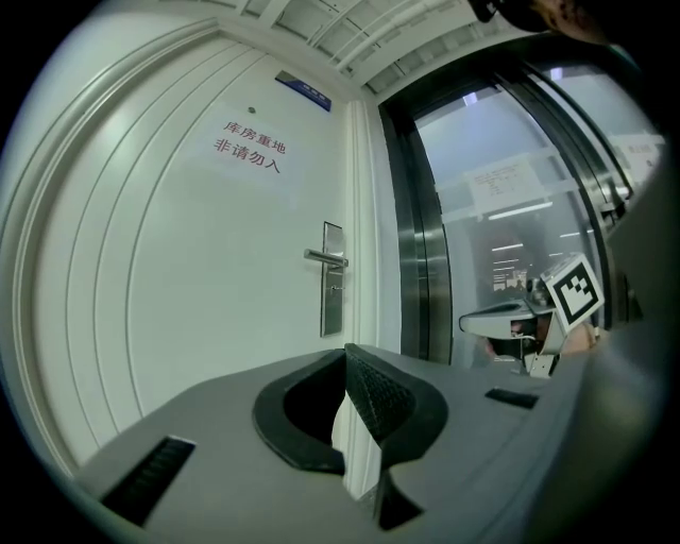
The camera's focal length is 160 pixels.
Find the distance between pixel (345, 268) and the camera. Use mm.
500 millimetres

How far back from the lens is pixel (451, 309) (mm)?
631 millimetres

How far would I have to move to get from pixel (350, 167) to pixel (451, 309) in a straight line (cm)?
75 centimetres

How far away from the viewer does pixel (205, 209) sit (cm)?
26 centimetres

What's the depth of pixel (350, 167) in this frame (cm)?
58 centimetres

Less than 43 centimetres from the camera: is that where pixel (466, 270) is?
No

